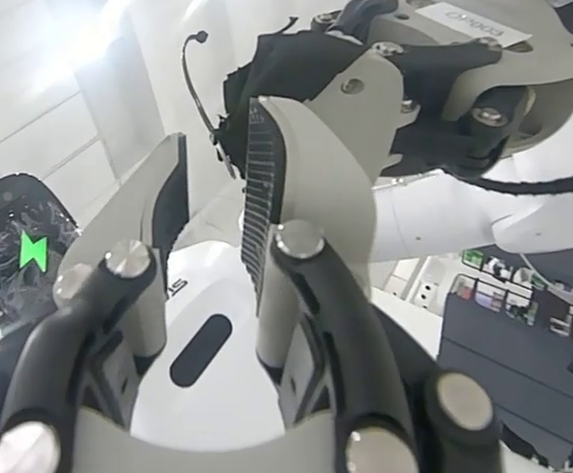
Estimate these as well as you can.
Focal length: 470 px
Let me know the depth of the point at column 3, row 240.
I'd estimate 0.53 metres.
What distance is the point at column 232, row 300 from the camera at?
Roughly 0.44 metres from the viewpoint.
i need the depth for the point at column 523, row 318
Approximately 4.88 metres.
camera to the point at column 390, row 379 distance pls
0.08 metres or so.
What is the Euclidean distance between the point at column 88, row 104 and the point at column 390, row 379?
Best guess: 5.36 metres.
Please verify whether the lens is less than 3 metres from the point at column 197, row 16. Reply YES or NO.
NO.
